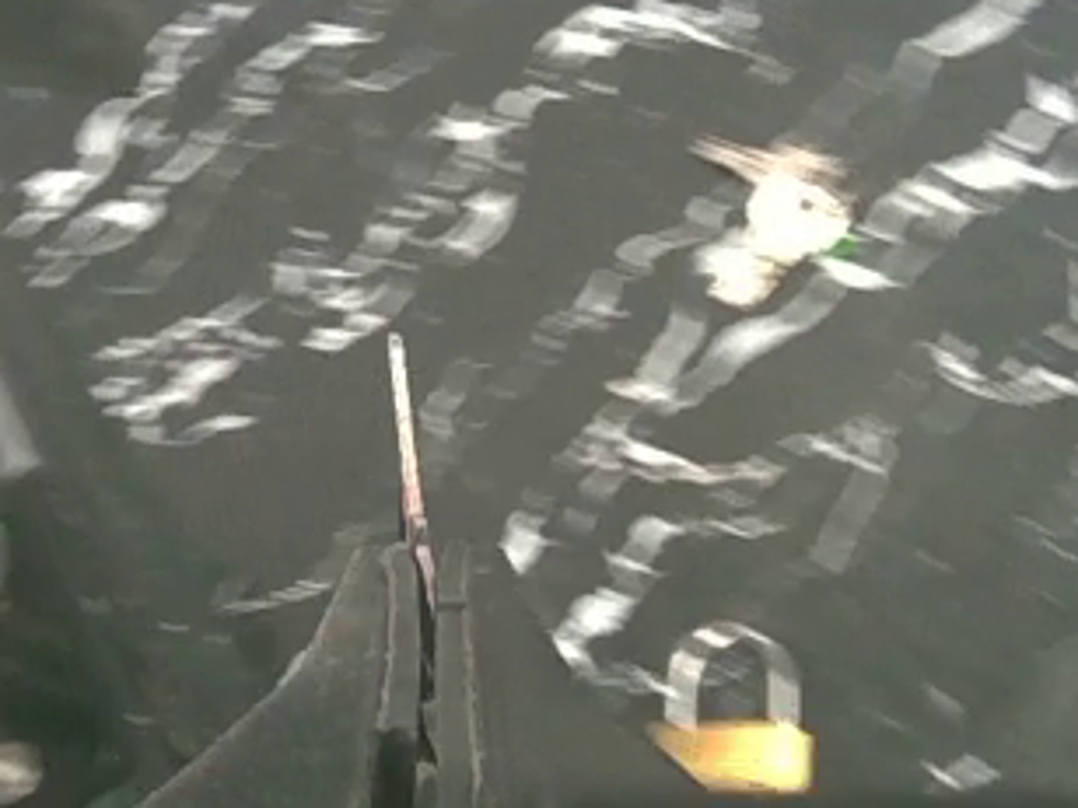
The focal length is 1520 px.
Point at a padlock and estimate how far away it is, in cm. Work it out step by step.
Position in the image: (768, 750)
Edge pixels: (666, 708), (799, 708)
Apparent size = 799 − 666 = 133 px
True size ≈ 3.3 cm
Distance = focal length × true size ÷ apparent size = 1520 × 3.3 ÷ 133 = 37.7 cm
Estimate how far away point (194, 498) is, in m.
0.49
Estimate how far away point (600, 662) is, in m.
0.40
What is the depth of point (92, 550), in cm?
49.9
